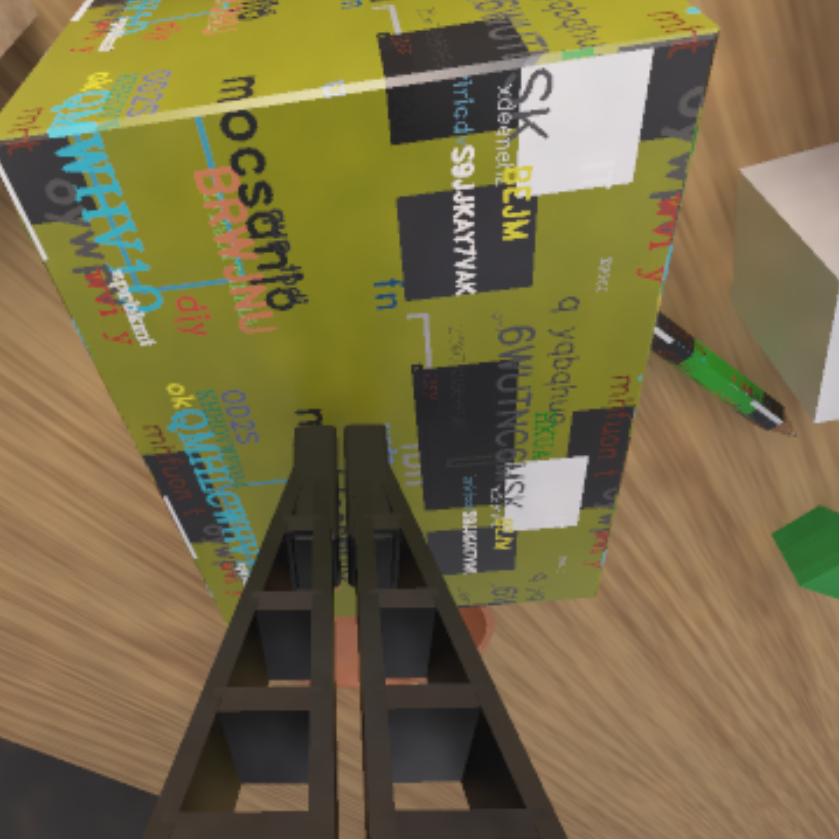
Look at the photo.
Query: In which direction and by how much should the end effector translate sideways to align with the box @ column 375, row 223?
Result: 0.4 cm right
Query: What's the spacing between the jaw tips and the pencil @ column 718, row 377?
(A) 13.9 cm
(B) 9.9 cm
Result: A
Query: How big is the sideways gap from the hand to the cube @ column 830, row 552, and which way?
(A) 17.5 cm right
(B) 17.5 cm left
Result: A
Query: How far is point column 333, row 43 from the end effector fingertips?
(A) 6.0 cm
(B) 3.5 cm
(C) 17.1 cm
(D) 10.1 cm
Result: A
